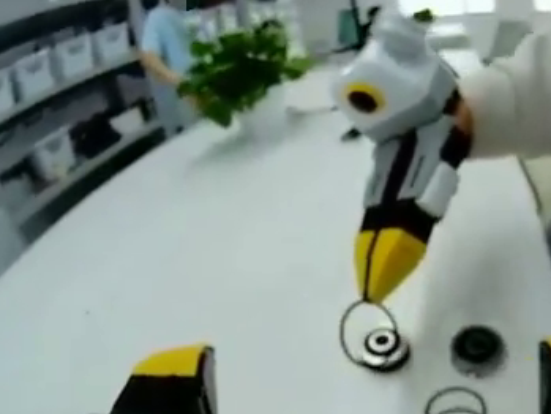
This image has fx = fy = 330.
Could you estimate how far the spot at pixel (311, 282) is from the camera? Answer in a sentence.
The range from the camera to the spot at pixel (311, 282) is 359 millimeters.
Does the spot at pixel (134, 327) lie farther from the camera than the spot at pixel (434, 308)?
yes
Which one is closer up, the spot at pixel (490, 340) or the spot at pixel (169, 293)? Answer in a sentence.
Weighing the spot at pixel (490, 340) against the spot at pixel (169, 293) for camera distance, the nearer is the spot at pixel (490, 340).
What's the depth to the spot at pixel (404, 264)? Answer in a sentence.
The spot at pixel (404, 264) is at a depth of 192 millimeters.
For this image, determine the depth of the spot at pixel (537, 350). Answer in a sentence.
Along the camera's viewing axis, the spot at pixel (537, 350) is 184 millimeters out.
